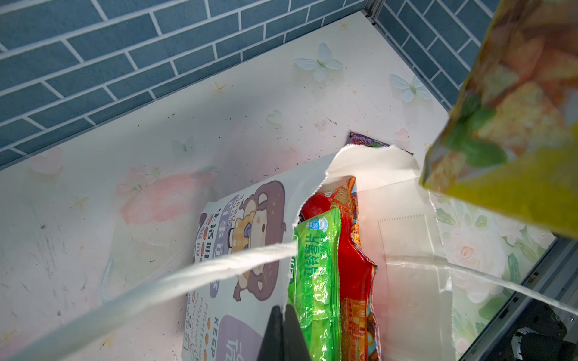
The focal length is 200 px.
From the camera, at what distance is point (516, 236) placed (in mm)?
442

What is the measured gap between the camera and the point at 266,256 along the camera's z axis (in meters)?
0.114

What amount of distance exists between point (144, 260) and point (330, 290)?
1.036 ft

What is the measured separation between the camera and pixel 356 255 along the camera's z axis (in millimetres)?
210

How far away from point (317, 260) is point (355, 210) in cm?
6.7

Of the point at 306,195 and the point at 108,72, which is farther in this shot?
the point at 108,72

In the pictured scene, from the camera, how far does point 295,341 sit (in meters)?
0.070

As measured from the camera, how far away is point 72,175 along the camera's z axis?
0.365 meters

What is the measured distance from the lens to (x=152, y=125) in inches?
15.99

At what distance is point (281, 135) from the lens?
1.427 feet

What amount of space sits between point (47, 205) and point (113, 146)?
0.136 m

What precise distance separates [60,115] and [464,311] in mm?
826

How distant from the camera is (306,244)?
202 millimetres

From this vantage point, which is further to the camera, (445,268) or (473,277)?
(473,277)

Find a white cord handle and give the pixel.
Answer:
[187, 281]

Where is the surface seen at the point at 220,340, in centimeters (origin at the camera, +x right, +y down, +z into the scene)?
(-4.4, 9.8, 14.8)

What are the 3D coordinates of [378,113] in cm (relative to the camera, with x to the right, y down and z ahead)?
(23.3, -18.8, 48.3)
